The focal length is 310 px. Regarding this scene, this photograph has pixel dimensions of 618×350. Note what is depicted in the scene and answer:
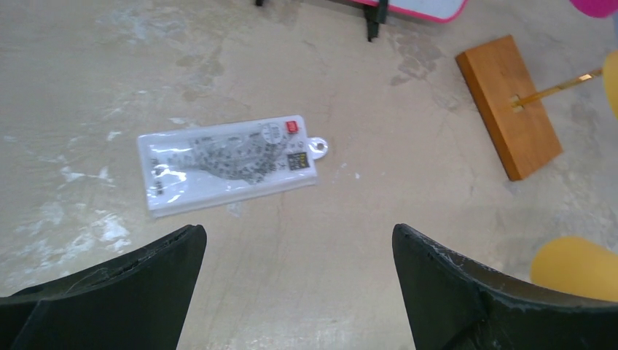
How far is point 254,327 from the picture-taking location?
0.316 meters

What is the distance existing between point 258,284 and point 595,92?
2.385 feet

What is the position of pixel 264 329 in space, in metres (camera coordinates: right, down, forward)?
(-0.051, 0.155, 0.319)

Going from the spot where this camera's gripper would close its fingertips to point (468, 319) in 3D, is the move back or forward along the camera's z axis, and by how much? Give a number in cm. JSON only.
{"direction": "back", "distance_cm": 7.0}

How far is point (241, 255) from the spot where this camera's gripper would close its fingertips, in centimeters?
19.4

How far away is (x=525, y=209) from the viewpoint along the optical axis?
0.486 metres

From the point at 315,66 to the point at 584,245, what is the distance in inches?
14.17

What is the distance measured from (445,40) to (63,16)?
1.570 feet

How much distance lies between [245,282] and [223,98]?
0.196 m

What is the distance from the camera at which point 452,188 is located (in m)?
0.437

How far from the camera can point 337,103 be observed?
1.276 ft

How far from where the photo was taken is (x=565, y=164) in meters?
0.539

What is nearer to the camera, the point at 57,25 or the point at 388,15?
the point at 57,25

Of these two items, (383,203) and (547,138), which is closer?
(383,203)

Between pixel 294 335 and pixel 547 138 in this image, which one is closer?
pixel 294 335

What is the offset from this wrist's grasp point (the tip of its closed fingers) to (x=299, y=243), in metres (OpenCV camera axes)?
(-0.008, 0.048, 0.197)

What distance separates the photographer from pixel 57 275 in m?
0.263

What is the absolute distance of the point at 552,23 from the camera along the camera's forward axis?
0.587 metres

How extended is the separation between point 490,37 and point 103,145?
0.576 meters

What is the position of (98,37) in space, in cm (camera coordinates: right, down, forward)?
(-21.0, -13.7, 30.1)

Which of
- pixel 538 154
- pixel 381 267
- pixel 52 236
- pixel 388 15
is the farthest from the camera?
pixel 538 154

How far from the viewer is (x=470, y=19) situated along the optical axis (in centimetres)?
50.4

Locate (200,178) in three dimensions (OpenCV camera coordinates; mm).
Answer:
(-114, 0, 316)

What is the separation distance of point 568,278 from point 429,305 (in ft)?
1.044

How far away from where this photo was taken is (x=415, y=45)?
45.1 centimetres

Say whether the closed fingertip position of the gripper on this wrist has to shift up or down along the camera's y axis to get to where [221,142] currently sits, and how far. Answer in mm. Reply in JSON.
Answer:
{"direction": "up", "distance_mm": 62}

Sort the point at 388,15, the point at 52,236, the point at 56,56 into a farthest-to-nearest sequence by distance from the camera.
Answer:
the point at 388,15 → the point at 56,56 → the point at 52,236
